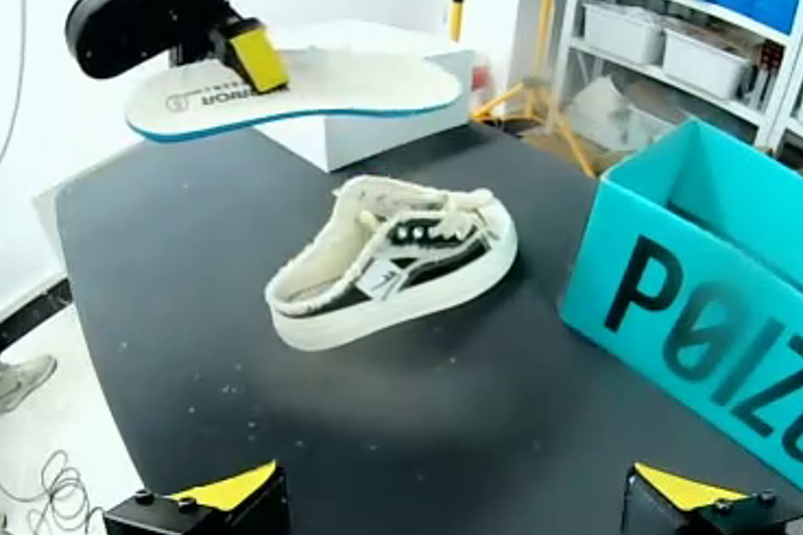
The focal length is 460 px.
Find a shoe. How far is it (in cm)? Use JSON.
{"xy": [406, 252], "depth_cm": 39.1}
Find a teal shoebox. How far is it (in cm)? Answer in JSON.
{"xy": [742, 287], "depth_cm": 28.9}
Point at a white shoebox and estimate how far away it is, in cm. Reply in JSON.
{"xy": [334, 143], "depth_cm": 58.8}
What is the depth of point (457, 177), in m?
0.622
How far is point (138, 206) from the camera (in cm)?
53.2
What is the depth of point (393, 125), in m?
0.647
